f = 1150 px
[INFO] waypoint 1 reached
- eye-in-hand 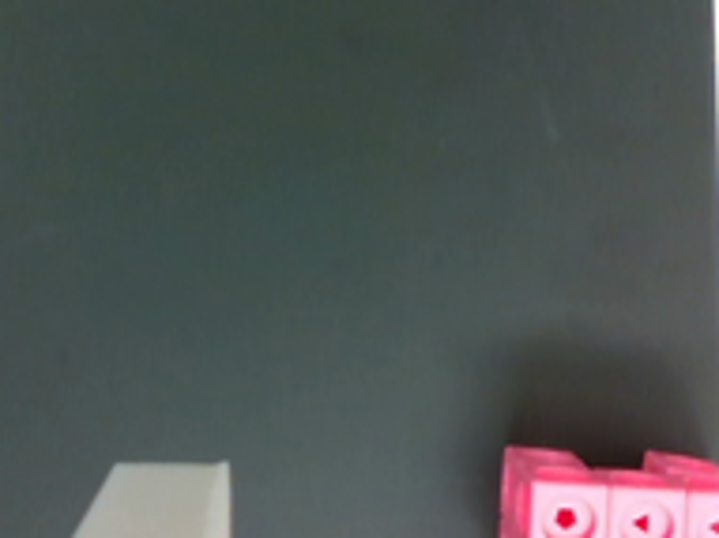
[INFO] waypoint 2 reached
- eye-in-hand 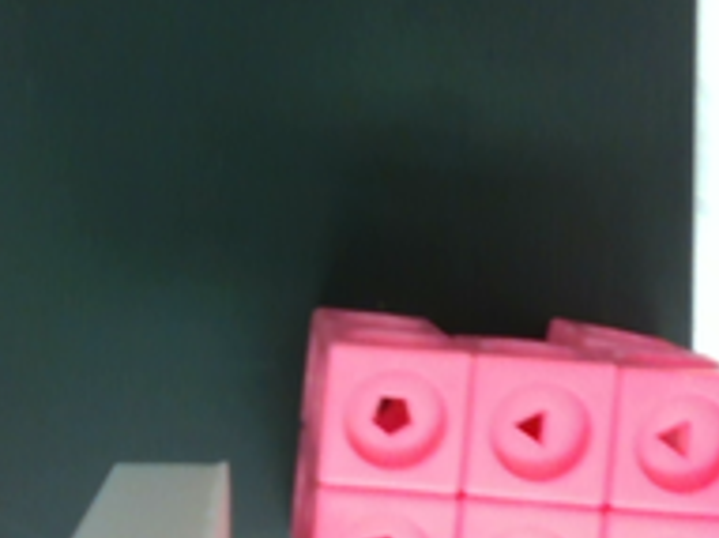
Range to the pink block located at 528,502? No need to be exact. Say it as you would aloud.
sixteen centimetres
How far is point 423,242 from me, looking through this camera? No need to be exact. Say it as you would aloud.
twenty centimetres
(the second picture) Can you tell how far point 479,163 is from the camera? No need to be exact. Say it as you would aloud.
twenty centimetres
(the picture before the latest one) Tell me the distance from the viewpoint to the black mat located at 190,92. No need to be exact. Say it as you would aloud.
thirty-three centimetres
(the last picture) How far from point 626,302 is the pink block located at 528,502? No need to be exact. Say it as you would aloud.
five centimetres
